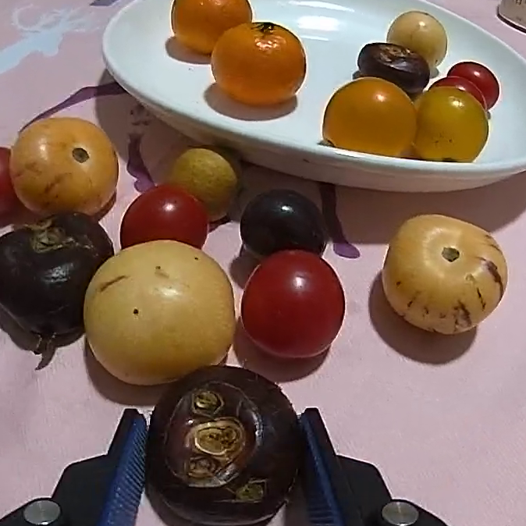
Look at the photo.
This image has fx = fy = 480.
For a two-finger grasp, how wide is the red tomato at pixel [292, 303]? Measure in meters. Looks like 0.030 meters.
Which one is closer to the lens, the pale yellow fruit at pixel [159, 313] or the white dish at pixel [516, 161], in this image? The pale yellow fruit, by the look of it.
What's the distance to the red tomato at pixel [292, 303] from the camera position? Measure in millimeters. The depth is 130 millimeters.
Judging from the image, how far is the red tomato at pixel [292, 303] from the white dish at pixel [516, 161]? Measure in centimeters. That's roughly 11.5 centimeters.
